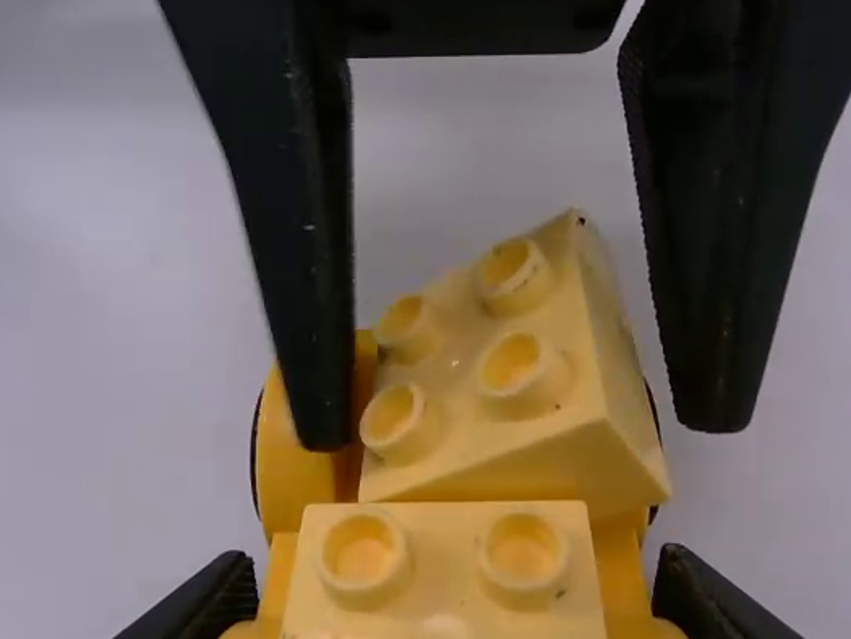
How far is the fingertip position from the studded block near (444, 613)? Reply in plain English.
That's about 33 millimeters.
